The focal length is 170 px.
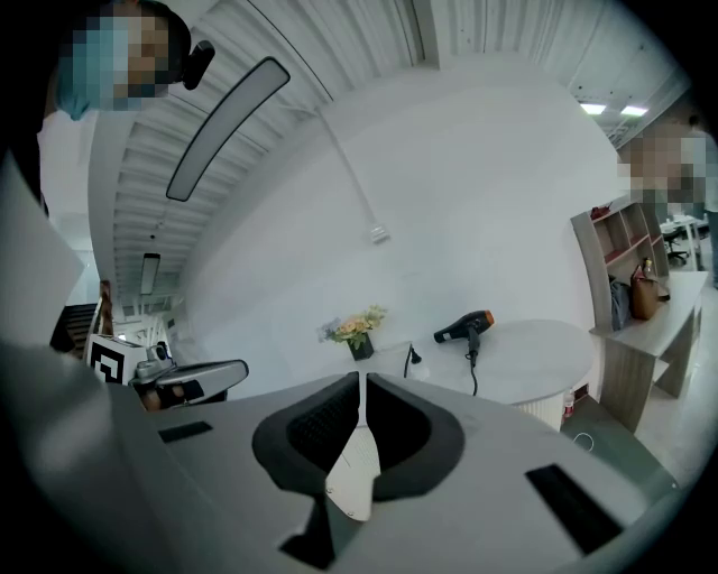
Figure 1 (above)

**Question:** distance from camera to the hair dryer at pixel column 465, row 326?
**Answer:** approximately 58cm

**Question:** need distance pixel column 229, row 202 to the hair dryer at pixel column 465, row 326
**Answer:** approximately 228cm

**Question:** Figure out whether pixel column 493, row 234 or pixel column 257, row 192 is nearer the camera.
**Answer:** pixel column 493, row 234

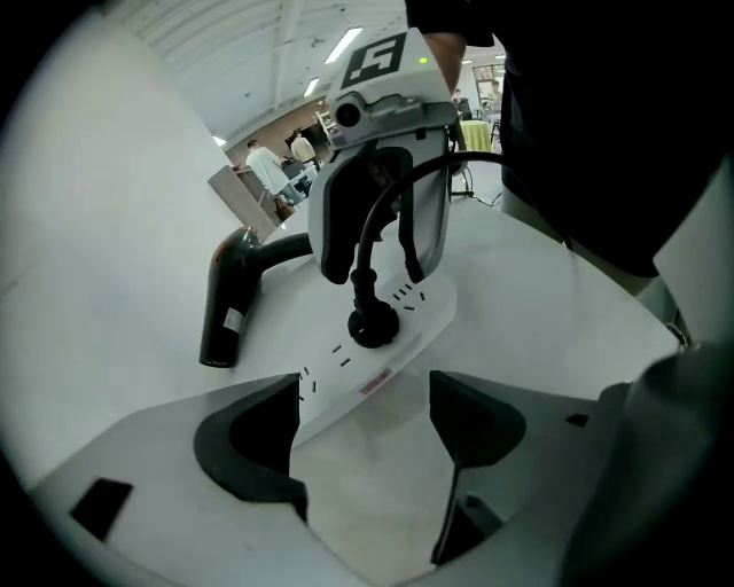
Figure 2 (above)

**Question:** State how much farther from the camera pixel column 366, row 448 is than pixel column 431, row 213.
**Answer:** approximately 2cm

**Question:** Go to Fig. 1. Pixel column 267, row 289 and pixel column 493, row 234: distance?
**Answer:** approximately 149cm

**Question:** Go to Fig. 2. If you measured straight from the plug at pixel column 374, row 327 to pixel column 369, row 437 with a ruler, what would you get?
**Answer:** approximately 9cm

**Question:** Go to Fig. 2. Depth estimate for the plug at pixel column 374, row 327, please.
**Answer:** approximately 11cm

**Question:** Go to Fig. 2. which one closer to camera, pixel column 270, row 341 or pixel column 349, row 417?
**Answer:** pixel column 349, row 417

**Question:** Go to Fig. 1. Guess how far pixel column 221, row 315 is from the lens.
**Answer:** approximately 151cm

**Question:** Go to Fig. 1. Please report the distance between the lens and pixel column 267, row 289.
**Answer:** approximately 121cm

